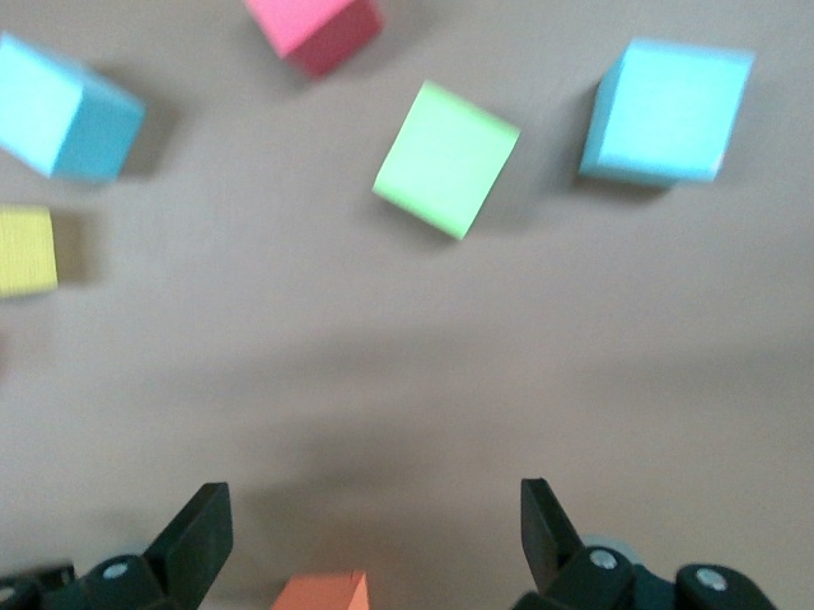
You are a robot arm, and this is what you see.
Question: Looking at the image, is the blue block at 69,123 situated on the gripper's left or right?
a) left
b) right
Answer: a) left

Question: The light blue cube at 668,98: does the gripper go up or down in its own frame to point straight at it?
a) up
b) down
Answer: a) up

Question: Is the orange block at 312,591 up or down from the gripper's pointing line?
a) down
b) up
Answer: a) down

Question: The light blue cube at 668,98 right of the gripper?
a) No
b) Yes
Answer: b) Yes

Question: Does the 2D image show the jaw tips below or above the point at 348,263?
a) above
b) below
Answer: b) below

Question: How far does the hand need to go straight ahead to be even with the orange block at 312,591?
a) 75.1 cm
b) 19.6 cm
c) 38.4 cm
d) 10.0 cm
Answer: b) 19.6 cm

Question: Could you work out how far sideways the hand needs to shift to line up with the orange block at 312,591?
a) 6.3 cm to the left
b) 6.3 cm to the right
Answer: a) 6.3 cm to the left

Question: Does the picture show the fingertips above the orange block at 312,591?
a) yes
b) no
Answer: a) yes

